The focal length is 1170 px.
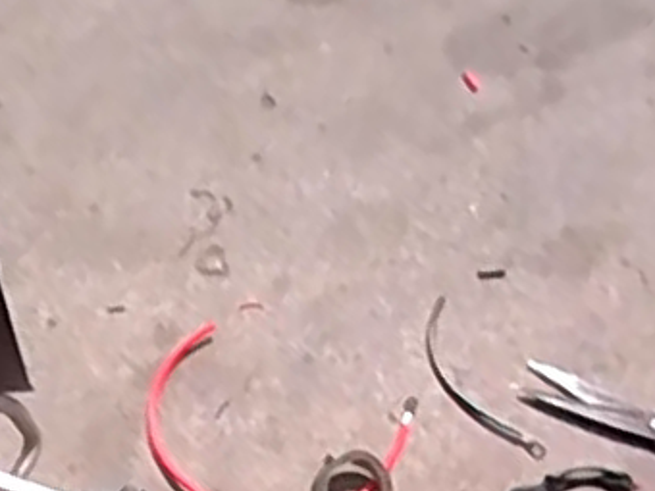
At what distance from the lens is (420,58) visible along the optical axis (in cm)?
102.5

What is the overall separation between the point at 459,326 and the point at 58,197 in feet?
1.078

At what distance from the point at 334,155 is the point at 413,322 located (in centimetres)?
16.9

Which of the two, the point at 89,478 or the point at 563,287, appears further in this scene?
the point at 563,287

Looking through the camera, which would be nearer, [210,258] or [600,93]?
[210,258]

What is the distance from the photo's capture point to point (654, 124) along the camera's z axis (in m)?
0.990

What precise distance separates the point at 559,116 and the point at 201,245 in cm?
32.8

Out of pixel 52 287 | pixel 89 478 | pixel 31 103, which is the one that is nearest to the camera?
pixel 89 478

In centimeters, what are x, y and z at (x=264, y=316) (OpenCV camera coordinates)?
(-4.7, 5.3, 87.1)

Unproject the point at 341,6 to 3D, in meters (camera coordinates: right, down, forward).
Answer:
(0.012, -0.213, 1.052)

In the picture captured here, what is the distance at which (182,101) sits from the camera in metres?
0.981

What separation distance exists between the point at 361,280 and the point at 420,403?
111mm

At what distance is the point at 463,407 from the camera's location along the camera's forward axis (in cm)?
83.3

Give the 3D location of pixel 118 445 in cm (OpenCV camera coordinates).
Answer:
(-14.4, 13.8, 79.1)

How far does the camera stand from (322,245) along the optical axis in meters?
0.912

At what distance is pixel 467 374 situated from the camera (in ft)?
2.789

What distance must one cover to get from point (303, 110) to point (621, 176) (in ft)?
0.870

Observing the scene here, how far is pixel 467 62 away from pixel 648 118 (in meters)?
0.158

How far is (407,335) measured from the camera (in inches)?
34.06

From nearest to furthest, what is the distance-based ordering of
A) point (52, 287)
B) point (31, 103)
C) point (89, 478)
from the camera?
point (89, 478) → point (52, 287) → point (31, 103)

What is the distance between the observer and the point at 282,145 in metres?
0.964

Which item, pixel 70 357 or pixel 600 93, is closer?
pixel 70 357

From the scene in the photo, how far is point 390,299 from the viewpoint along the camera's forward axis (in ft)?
2.903
